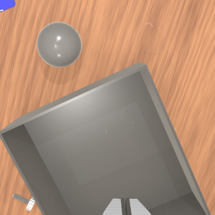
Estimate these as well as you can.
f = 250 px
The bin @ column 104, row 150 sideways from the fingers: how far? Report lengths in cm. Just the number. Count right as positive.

-1.4

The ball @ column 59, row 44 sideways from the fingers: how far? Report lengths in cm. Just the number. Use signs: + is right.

-5.1

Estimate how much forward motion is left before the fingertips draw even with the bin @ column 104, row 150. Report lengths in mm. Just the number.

104

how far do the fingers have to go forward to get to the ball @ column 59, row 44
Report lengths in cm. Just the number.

6.6

